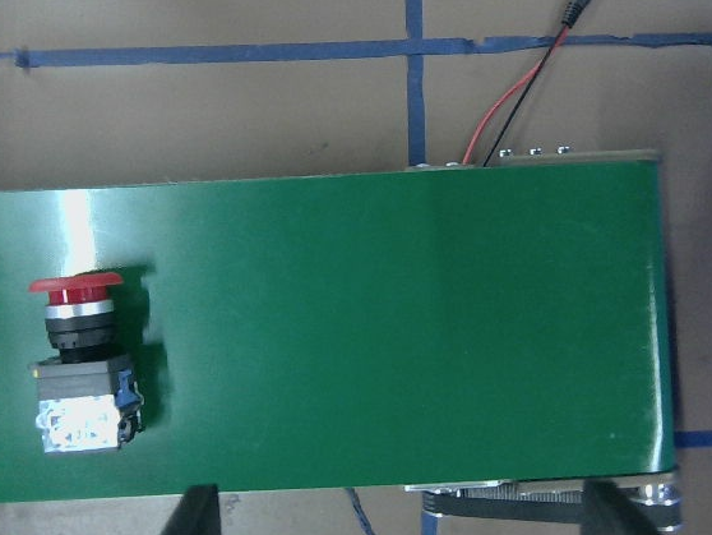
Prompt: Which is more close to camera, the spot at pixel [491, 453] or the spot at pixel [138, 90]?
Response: I'd say the spot at pixel [491, 453].

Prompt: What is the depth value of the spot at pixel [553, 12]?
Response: 360 mm, roughly.

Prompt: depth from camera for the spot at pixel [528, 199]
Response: Maybe 287 mm.

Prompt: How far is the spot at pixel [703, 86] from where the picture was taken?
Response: I'd say 360 mm.

